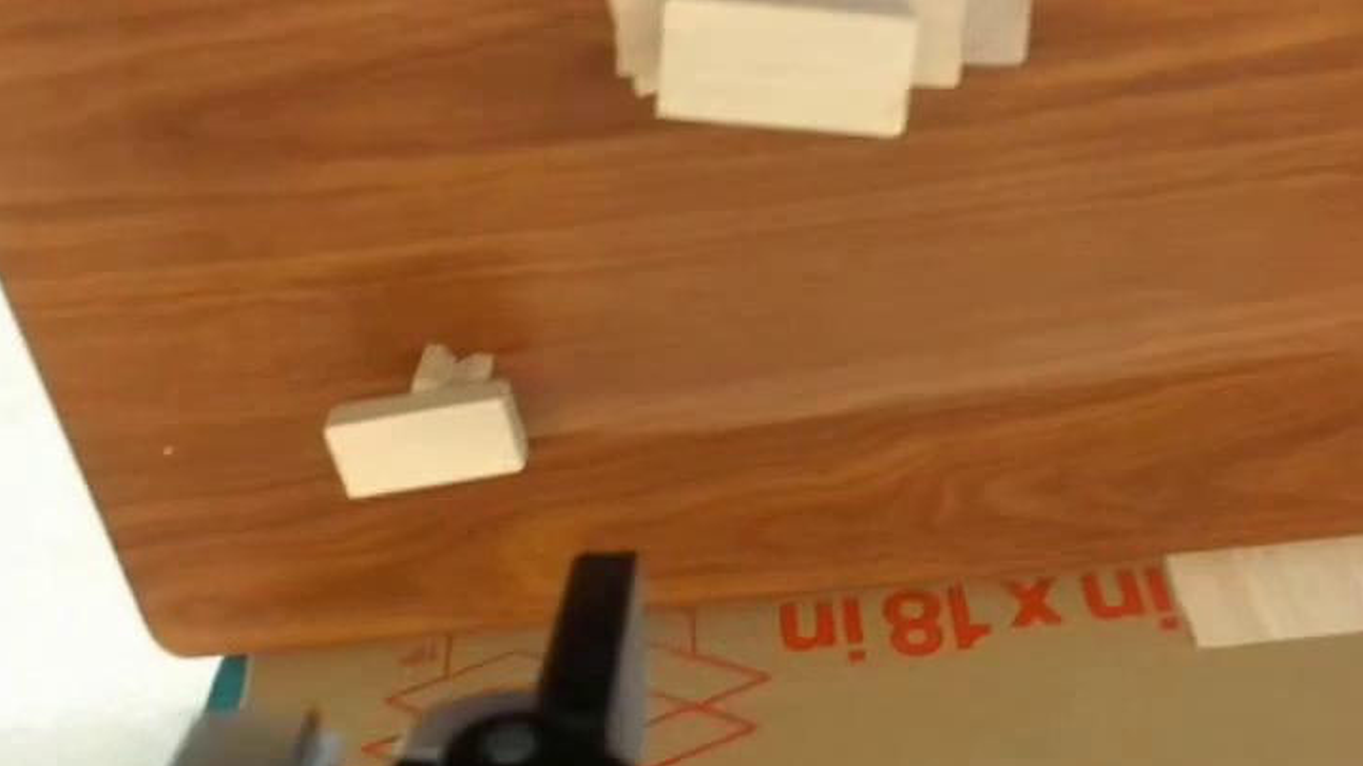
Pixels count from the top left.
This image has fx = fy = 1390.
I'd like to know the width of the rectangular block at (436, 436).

about 3.1 cm

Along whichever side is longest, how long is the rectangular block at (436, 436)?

about 6.2 cm

